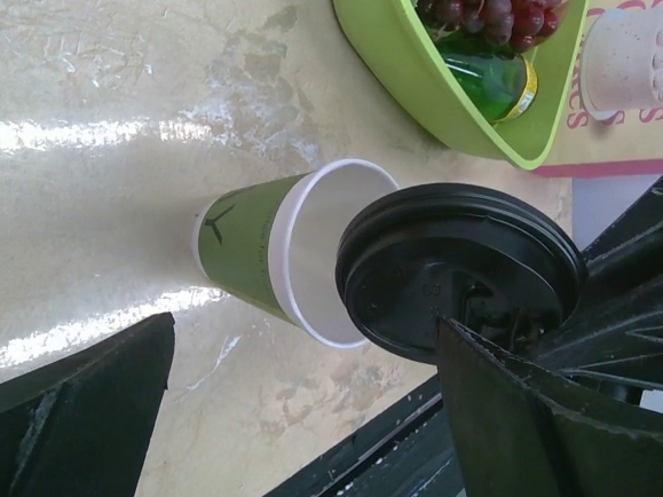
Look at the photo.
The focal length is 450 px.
What's the range from the camera to the lid at (x=457, y=271) (meters)? Roughly is fine. Answer in JSON.
=> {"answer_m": 0.15}
What's the range from the camera to the spot at pixel (x=557, y=231) (meters)? Roughly is fine. Answer in JSON.
=> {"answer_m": 0.15}
What's the range from the camera to the cup at (x=253, y=254) (meters)? Roughly is fine. Answer in JSON.
=> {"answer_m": 0.20}
What's the range from the camera to the spot at pixel (x=163, y=150) (meters)? Roughly is fine. Answer in JSON.
=> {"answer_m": 0.25}
What's the range from the camera to the spot at pixel (x=472, y=336) (meters)? Roughly is fine. Answer in JSON.
=> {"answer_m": 0.12}
What's the range from the camera to the spot at pixel (x=484, y=99) (meters)? Roughly is fine. Answer in JSON.
=> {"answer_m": 0.39}
Which is farther from the spot the photo was taken from, the spot at pixel (x=236, y=318) or the spot at pixel (x=105, y=346)? Answer in JSON.
=> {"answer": "spot at pixel (x=236, y=318)"}
